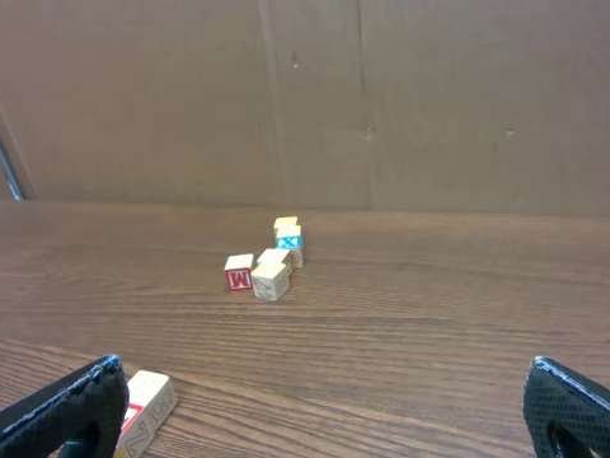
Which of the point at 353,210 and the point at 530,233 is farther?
the point at 353,210

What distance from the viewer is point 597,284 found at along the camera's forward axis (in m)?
0.402

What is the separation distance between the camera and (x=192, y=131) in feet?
2.347

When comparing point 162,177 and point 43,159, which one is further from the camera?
point 43,159

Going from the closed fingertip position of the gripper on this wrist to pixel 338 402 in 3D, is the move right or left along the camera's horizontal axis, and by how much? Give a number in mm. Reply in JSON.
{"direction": "right", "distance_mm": 22}

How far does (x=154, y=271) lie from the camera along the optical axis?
0.552 metres

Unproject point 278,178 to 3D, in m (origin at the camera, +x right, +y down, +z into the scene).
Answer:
(-0.042, -0.083, 0.688)

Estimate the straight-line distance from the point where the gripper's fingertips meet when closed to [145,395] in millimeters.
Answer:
268

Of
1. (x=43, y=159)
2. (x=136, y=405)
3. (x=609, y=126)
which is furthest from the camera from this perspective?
(x=43, y=159)

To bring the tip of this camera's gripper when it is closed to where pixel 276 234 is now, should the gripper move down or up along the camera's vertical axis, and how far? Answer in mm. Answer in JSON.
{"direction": "up", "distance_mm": 27}

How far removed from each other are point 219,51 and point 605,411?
66.4cm

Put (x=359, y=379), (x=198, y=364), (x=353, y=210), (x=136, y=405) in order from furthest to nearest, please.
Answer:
1. (x=353, y=210)
2. (x=198, y=364)
3. (x=359, y=379)
4. (x=136, y=405)

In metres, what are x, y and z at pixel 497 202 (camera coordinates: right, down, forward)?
(0.272, -0.037, 0.568)

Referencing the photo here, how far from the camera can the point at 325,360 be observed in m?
0.361

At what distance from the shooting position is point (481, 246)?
0.503m

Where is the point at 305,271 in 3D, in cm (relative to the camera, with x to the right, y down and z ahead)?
(0.2, 5.2, 50.1)

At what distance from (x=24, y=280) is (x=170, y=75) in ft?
1.235

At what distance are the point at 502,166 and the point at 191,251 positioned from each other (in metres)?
0.447

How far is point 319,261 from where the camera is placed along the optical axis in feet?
1.705

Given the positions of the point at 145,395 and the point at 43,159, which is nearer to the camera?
the point at 145,395

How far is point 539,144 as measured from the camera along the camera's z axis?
20.33 inches

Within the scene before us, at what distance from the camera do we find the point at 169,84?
0.693m

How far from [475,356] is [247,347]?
205 mm

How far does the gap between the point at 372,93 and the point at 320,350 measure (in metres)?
0.366

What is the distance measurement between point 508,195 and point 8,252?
771mm

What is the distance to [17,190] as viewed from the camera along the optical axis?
98.3 cm

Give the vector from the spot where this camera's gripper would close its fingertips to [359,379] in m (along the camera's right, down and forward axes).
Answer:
(0.041, 0.089, 0.242)
